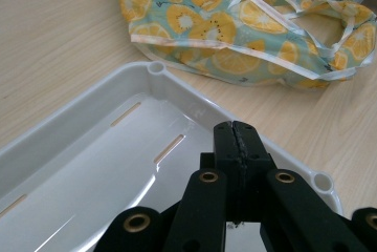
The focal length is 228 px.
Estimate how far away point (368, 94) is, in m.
0.254
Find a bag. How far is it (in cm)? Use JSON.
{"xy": [242, 42], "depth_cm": 21.6}
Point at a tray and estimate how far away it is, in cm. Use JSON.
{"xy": [95, 99], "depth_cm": 18.9}
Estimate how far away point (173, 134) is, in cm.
20.9
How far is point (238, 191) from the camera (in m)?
0.083
